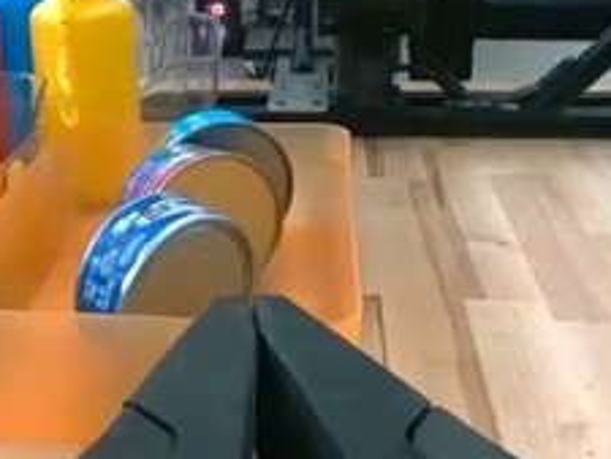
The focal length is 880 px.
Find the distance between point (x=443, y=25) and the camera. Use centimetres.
107.4

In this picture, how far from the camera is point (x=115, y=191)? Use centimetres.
59.8

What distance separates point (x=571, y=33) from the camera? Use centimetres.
104.6

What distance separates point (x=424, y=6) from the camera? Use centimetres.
71.1

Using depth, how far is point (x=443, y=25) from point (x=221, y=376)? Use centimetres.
103.9

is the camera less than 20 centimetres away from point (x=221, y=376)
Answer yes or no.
yes

